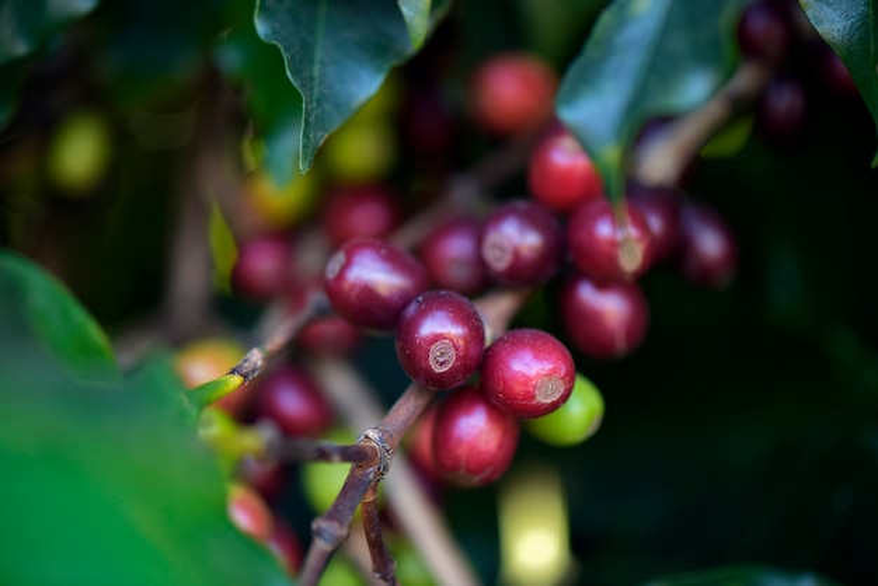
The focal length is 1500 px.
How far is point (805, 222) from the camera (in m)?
0.28
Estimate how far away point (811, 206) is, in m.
0.28
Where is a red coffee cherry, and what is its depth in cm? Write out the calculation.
Position in the image: (441, 339)
Endpoints: (439, 389), (442, 290)
Apparent size = sqrt((442 - 439)^2 + (389 - 290)^2) = 99 px
True size: about 1.3 cm
Depth = focal length * true size / apparent size = 1500 * 1.3 / 99 = 19.7 cm
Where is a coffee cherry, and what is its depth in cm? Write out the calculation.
Position in the image: (372, 282)
Endpoints: (324, 281), (428, 283)
Apparent size = sqrt((428 - 324)^2 + (283 - 281)^2) = 104 px
True size: about 1.4 cm
Depth = focal length * true size / apparent size = 1500 * 1.4 / 104 = 20.2 cm
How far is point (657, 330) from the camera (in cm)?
30.0
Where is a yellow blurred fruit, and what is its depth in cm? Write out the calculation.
Position in the image: (79, 153)
Endpoints: (66, 194), (91, 111)
Apparent size = sqrt((91 - 66)^2 + (194 - 111)^2) = 87 px
True size: about 1.7 cm
Depth = focal length * true size / apparent size = 1500 * 1.7 / 87 = 29.3 cm
